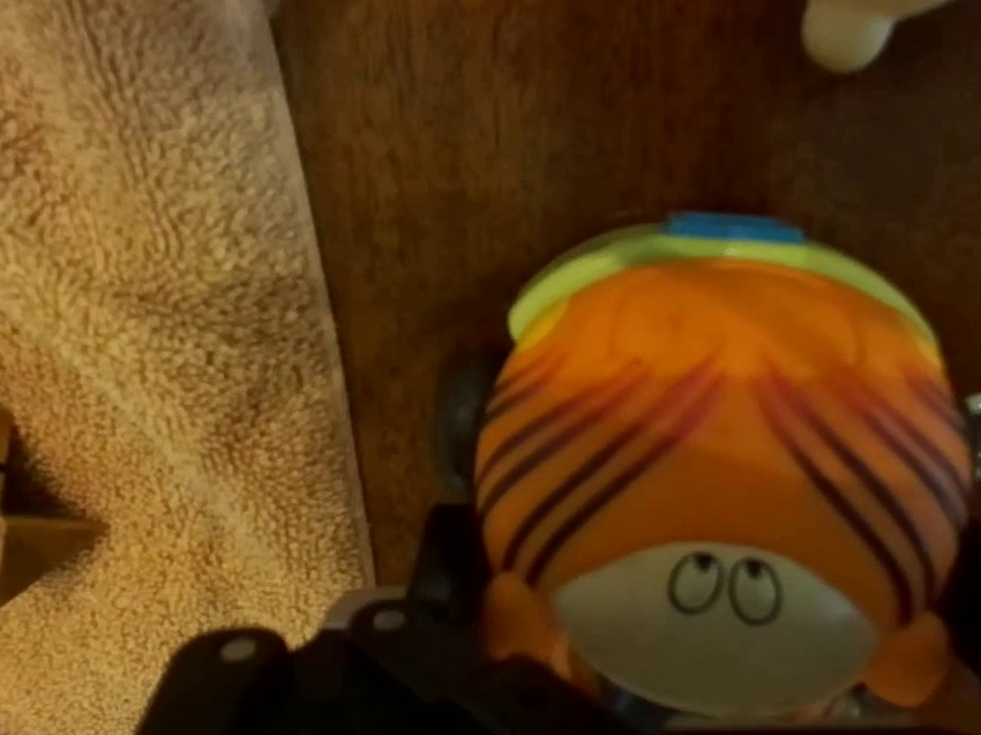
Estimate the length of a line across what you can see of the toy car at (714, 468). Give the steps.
Actual size ~ 7.3 cm
Edge pixels: (479, 436), (966, 504)
Size in the image = sqrt((966 - 479)**2 + (504 - 436)**2) = 492 px
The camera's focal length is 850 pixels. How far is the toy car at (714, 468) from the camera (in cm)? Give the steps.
Distance = focal length * actual size / size in the image = 850 * 7.3 / 492 = 12.6 cm
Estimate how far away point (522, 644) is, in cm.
12.5
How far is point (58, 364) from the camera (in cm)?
17.6
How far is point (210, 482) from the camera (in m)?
0.184
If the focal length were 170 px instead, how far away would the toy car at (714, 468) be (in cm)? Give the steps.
Distance = focal length * actual size / size in the image = 170 * 7.3 / 492 = 2.5 cm
